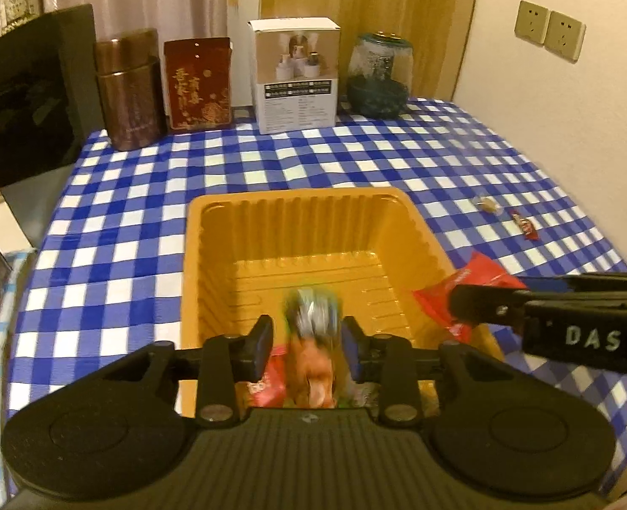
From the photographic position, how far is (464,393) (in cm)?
6.4

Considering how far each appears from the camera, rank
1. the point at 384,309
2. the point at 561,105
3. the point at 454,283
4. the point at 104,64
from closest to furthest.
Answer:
the point at 454,283 < the point at 384,309 < the point at 104,64 < the point at 561,105

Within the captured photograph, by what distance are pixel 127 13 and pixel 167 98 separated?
100.2 centimetres

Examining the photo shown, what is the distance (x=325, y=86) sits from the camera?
458 mm

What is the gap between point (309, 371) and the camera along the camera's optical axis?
20.5 cm

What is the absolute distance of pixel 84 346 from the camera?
22.0cm

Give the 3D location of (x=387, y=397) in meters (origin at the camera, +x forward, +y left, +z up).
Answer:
(0.067, -0.017, -0.033)

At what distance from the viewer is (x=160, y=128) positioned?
0.452 meters

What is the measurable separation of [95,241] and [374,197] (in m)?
0.316

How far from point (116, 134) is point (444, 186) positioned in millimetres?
523

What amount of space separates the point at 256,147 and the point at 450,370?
44.9cm

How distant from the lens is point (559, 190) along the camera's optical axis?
463mm

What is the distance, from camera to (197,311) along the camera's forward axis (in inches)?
7.61

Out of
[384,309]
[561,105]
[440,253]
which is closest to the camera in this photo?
[440,253]

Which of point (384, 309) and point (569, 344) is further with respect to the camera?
point (384, 309)

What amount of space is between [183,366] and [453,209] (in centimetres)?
39.3

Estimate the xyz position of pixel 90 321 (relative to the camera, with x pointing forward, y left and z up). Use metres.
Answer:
(0.237, 0.209, -0.064)

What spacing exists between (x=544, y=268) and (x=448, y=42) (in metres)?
0.576

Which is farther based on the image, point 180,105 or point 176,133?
point 176,133

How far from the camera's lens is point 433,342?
245 mm

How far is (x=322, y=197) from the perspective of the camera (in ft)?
0.952

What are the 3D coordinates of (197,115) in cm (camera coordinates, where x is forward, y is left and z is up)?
(46.1, 19.1, 22.9)

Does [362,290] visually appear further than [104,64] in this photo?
No
